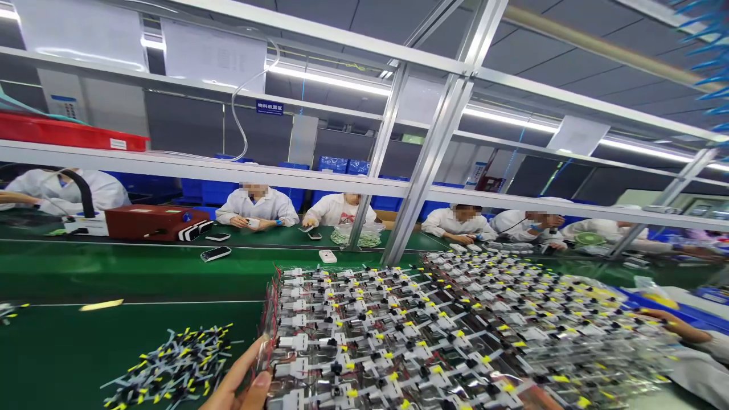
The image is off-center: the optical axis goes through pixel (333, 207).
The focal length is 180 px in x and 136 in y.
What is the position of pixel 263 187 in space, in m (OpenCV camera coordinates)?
(-0.397, -0.149, 1.011)

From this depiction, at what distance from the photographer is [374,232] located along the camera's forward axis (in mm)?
1071

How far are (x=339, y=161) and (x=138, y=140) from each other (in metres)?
3.04

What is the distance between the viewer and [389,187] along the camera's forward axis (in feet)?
1.69

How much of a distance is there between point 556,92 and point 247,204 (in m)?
1.37

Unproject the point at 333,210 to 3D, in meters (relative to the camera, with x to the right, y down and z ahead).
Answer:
(-0.004, 0.022, 1.251)

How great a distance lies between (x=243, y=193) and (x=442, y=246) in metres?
1.47

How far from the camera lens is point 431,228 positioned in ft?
4.82

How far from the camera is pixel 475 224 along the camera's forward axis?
66.11 inches

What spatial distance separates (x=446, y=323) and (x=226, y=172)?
0.59 m

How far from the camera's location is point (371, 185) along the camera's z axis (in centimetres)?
51.2

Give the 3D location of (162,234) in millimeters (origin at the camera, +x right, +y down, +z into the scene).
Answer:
(-742, 152, 773)

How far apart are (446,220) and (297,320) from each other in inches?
67.55

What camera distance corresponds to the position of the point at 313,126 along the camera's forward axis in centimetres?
437.5

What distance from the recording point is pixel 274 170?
41.7 cm

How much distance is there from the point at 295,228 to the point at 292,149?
13.155 feet

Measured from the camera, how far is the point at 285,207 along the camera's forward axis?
4.009 feet

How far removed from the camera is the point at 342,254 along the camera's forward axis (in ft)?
3.08
